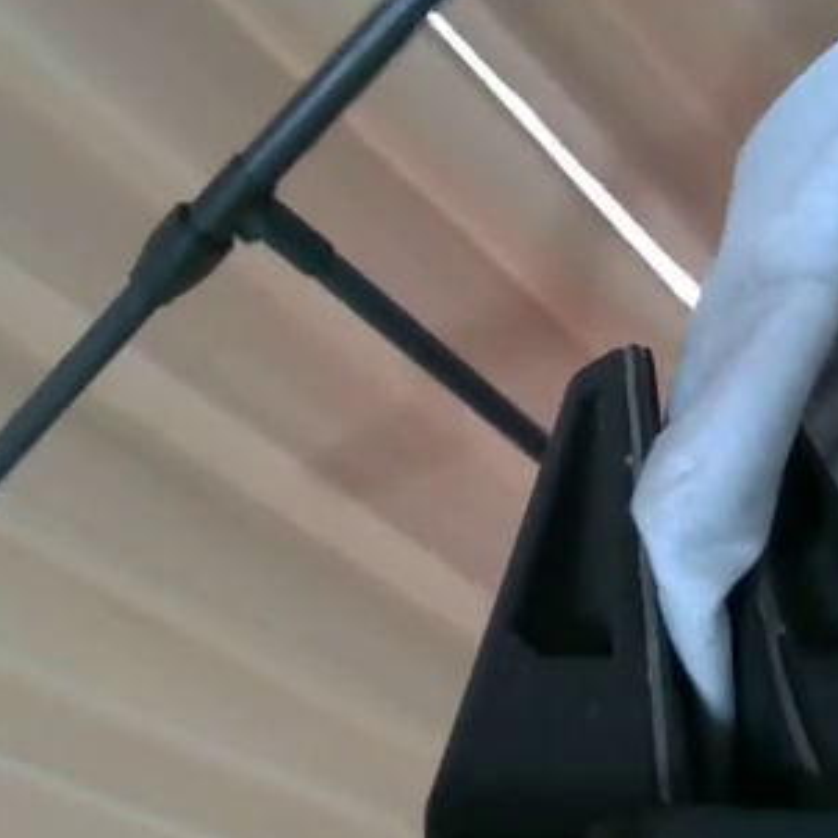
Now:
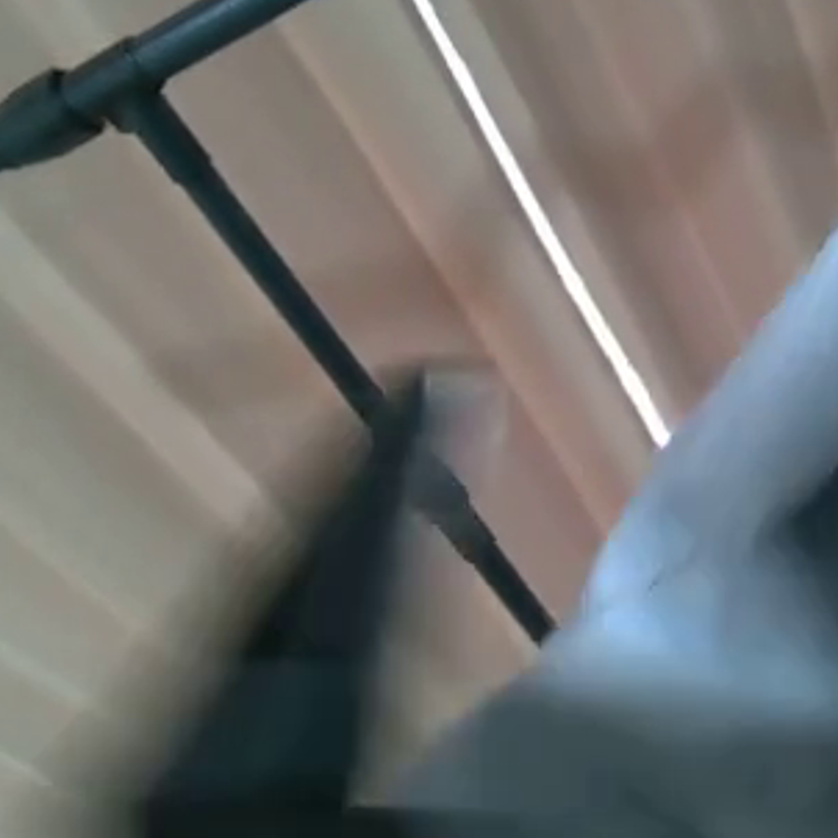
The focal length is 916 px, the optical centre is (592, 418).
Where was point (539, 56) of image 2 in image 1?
[590, 72]
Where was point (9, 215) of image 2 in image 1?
[157, 361]
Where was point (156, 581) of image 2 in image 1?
[362, 667]
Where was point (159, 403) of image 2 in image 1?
[325, 499]
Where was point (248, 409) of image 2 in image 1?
[405, 483]
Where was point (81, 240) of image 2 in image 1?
[223, 366]
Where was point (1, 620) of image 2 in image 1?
[235, 736]
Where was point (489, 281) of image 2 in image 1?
[597, 301]
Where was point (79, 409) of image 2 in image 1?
[256, 523]
